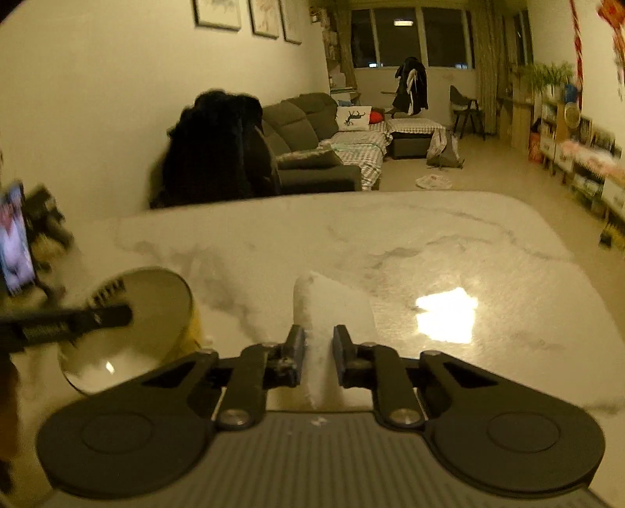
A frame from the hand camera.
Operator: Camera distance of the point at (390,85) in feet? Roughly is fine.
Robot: 12
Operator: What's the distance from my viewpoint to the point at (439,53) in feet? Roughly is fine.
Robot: 10
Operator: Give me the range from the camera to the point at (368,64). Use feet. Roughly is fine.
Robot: 12
